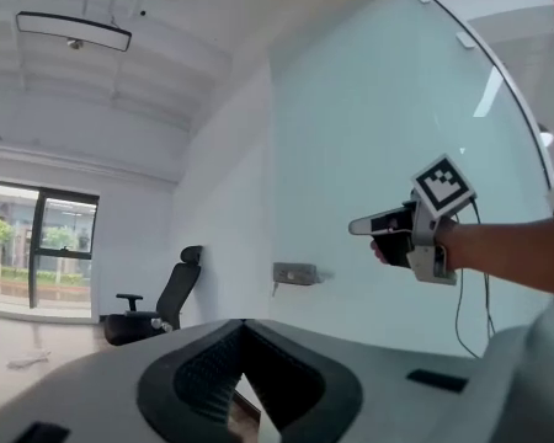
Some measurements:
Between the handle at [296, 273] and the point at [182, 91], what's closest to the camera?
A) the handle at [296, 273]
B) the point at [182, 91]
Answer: A
